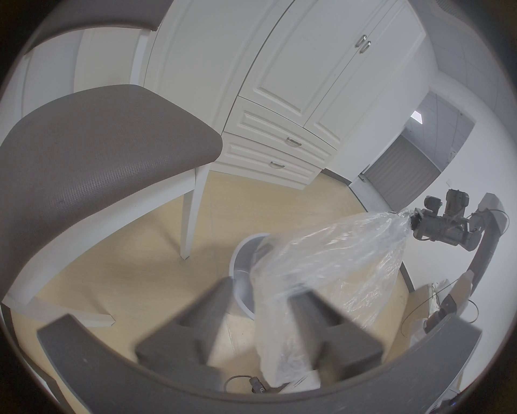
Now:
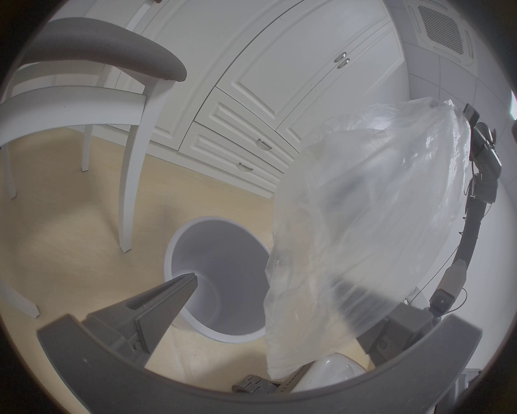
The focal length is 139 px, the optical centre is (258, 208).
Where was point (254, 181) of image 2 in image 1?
[286, 176]
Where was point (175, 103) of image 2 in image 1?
[202, 118]
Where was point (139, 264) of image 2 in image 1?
[198, 267]
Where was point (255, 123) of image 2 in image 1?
[282, 124]
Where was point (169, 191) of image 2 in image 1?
[212, 199]
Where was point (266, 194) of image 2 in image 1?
[299, 186]
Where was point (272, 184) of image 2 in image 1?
[304, 177]
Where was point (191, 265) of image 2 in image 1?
[239, 265]
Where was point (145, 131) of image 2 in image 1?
[199, 190]
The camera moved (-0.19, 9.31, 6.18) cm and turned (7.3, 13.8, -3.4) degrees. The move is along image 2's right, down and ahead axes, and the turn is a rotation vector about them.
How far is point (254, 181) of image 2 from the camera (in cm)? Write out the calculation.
Match in image 1: (286, 176)
Lens distortion: small
With the camera's turn undone = (286, 176) rotated by (-7.3, -13.8, 3.4) degrees = (253, 195)
Disparity in y = 195 - 181 = 14 px
Pixels from centre = 195 - 208 = -13 px
Depth = (focal length * move down - pixels from centre * move ahead) / disparity = (139 * 9.31 - (-13) * 6.18) / 14 = (1294.09 - (-80.34)) / 14 = 1374.43 / 14 = 98.2 cm
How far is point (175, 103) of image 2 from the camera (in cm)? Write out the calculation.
Match in image 1: (202, 118)
Lens distortion: too large to triangulate
Estimated depth: about 45.9 cm
